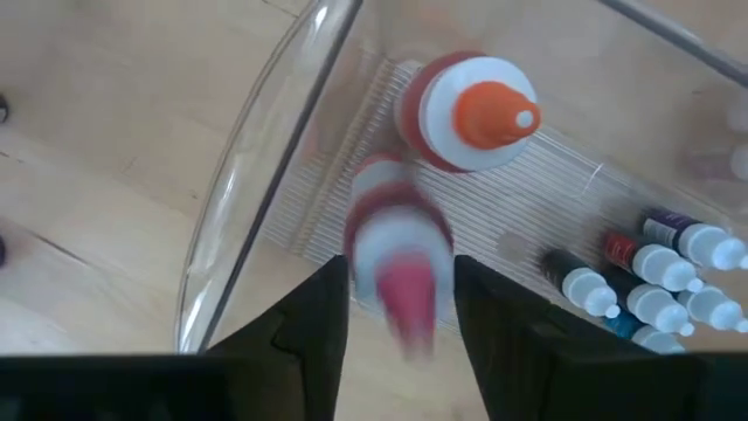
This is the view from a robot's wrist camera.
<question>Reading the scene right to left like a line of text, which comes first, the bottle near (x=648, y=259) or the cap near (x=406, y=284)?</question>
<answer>the bottle</answer>
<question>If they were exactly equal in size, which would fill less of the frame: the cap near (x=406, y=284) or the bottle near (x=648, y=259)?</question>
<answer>the bottle</answer>
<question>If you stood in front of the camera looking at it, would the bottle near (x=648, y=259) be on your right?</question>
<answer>no</answer>
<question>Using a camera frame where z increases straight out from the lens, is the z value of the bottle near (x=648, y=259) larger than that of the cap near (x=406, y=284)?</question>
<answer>yes</answer>
